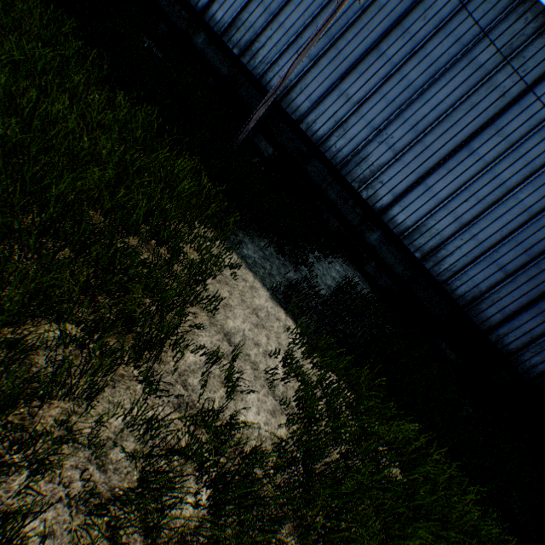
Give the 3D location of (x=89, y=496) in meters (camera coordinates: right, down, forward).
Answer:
(-1.34, 1.64, 2.00)

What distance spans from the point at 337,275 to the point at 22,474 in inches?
359

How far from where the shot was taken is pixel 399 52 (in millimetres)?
11844

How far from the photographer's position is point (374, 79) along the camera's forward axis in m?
12.1

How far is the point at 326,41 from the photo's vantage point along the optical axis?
12359mm

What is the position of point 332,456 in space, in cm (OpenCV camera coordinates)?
(88, 268, 398)

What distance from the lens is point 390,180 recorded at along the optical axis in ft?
40.8

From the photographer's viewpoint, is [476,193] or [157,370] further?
[476,193]

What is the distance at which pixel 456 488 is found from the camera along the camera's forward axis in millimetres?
5082

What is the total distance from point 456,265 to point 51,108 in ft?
47.0

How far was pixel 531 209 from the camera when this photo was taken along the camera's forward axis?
11508mm

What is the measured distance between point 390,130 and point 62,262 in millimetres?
13641

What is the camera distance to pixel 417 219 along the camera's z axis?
12.4 metres

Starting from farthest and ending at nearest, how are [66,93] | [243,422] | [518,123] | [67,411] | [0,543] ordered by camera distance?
[518,123] > [66,93] > [243,422] > [67,411] > [0,543]

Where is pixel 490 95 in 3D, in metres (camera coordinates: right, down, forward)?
(9.08, -7.38, 11.38)

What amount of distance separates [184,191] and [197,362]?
10.5 ft

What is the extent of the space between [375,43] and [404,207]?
719 cm

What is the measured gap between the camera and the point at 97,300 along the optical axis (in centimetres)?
276

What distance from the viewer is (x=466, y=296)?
12344 millimetres

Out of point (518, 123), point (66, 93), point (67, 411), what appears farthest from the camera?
point (518, 123)

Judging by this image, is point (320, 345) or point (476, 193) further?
point (476, 193)

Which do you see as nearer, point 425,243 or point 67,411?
point 67,411

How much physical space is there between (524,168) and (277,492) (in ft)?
49.4
